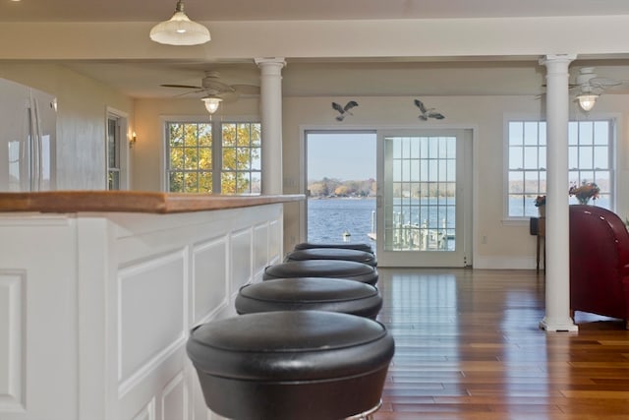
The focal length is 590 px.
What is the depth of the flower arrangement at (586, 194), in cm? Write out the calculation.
Opposite edges: (568, 192), (600, 192)
Actual size ≈ 35.8 cm
Size in the image = 600 − 568 = 32 px
Depth = focal length × actual size / size in the image = 590 × 35.8 / 32 = 660.1 cm
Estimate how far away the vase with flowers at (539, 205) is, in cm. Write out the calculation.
Opposite edges: (540, 195), (540, 217)
Actual size ≈ 27.8 cm
Size in the image = 217 − 195 = 22 px
Depth = focal length × actual size / size in the image = 590 × 27.8 / 22 = 745.5 cm
